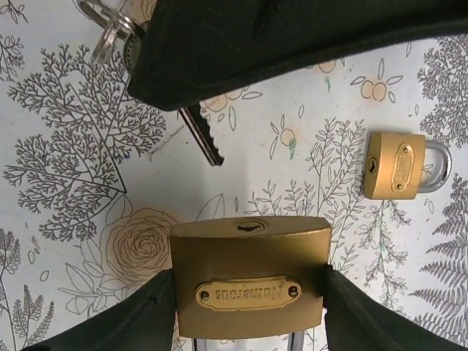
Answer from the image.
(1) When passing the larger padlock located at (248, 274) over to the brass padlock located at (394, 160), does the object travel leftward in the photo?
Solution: no
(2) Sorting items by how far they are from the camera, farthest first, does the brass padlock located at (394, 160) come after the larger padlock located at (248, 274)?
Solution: no
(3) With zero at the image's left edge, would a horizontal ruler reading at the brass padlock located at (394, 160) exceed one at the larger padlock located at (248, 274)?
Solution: yes
